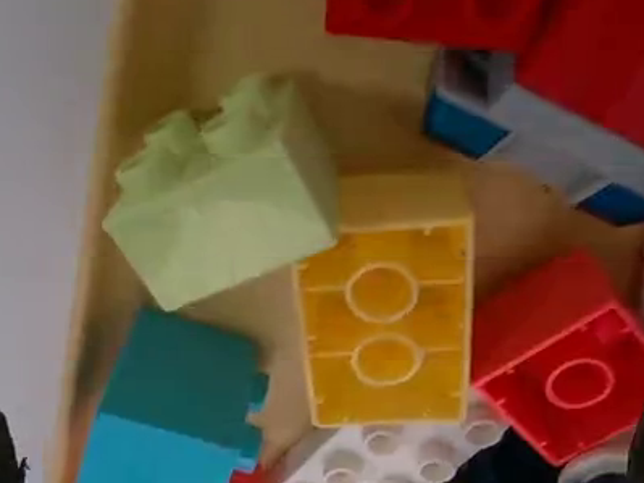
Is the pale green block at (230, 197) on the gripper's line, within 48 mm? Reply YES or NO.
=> YES
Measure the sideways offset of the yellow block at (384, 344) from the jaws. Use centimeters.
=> 1.2 cm to the right
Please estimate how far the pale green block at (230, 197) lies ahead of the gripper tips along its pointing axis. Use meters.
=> 0.018 m
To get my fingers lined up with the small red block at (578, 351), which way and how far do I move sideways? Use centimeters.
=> 4.9 cm to the right
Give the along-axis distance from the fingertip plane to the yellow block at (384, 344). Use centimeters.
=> 2.9 cm
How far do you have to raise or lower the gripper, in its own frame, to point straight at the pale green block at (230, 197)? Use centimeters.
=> 3.2 cm up
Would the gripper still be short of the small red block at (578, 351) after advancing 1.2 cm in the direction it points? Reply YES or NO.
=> YES
